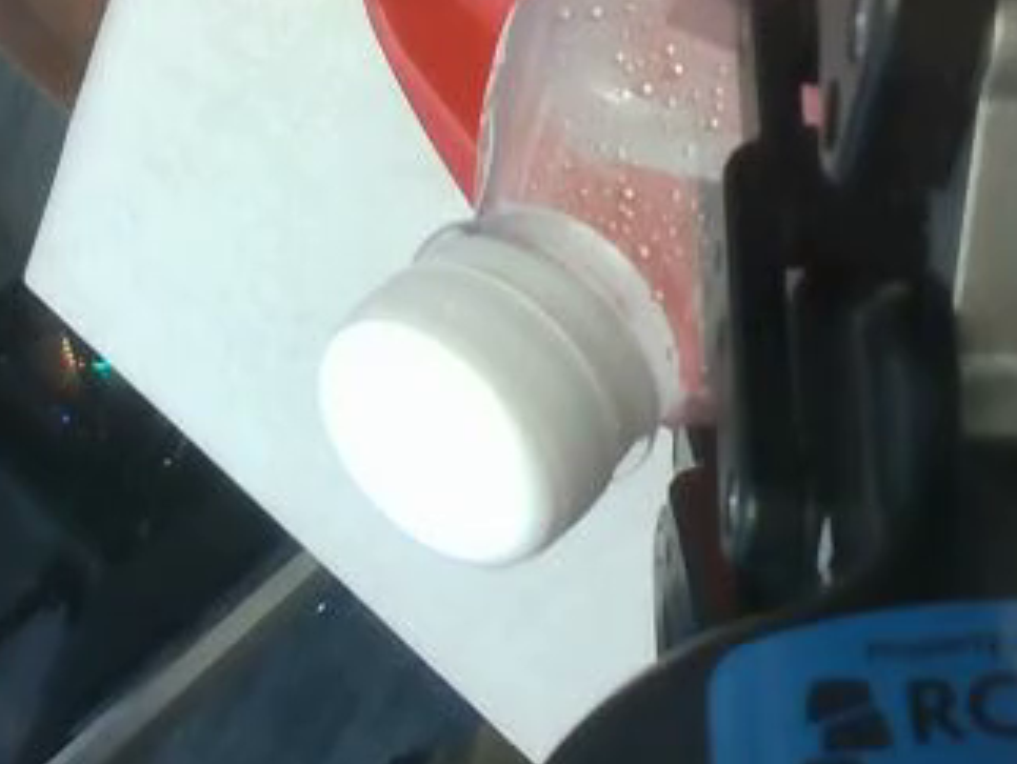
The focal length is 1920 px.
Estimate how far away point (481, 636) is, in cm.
61.3
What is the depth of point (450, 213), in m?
0.522
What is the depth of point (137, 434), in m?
1.484
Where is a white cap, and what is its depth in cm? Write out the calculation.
Pixel: (484, 386)
Edge pixels: (378, 504), (592, 290)
Size in the image = sqrt((592 - 378)^2 + (504 - 290)^2) = 303 px
True size ≈ 3.1 cm
Depth = focal length * true size / size in the image = 1920 * 3.1 / 303 = 19.6 cm
